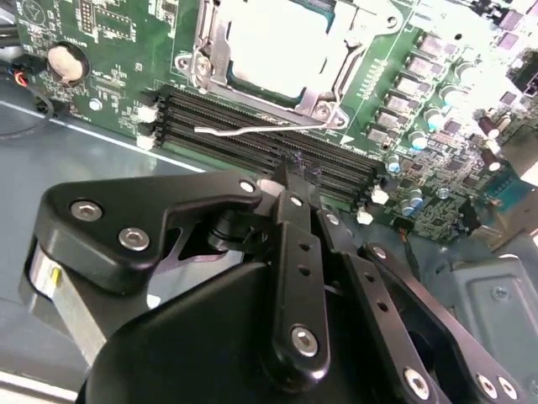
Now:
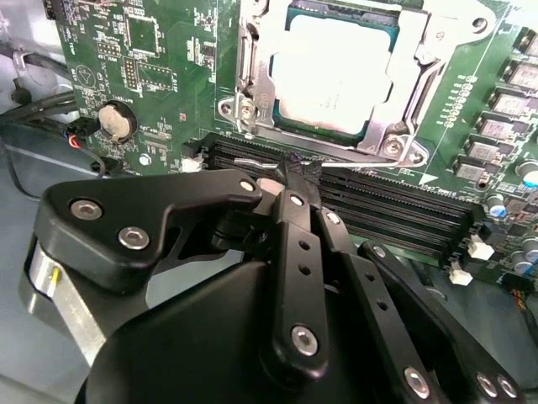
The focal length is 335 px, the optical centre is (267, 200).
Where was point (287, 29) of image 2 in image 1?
[245, 1]
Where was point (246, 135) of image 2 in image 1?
[200, 89]
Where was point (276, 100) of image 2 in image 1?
[231, 61]
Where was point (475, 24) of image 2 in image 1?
[388, 21]
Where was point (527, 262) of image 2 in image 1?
[410, 207]
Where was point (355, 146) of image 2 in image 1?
[293, 108]
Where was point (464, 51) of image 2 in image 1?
[380, 41]
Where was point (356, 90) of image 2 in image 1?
[298, 61]
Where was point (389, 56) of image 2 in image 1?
[325, 36]
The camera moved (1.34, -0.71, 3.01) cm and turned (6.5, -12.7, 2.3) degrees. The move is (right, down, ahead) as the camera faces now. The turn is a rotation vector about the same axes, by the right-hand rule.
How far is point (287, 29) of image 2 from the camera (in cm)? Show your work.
In image 1: (245, 1)
Lens distortion: small
Without the rotation = (245, 1) rotated by (-6.5, 12.7, -2.3) degrees = (312, 48)
Parallax in x = 312 - 287 = 25 px
Pixels from centre = 312 - 267 = 45 px
Depth = (focal length · move right - pixels from centre · move ahead) / parallax = (335 · 1.34 - 45 · 3.01) / 25 = (448.9 - 135.45) / 25 = 313.45 / 25 = 12.5 cm
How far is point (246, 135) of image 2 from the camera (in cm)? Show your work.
In image 1: (200, 89)
Lens distortion: small
Without the rotation = (200, 89) rotated by (-6.5, 12.7, -2.3) degrees = (273, 133)
Parallax in x = 273 - 246 = 27 px
Pixels from centre = 273 - 267 = 6 px
Depth = (focal length · move right - pixels from centre · move ahead) / parallax = (335 · 1.34 - 6 · 3.01) / 27 = (448.9 - 18.06) / 27 = 430.84 / 27 = 16.0 cm
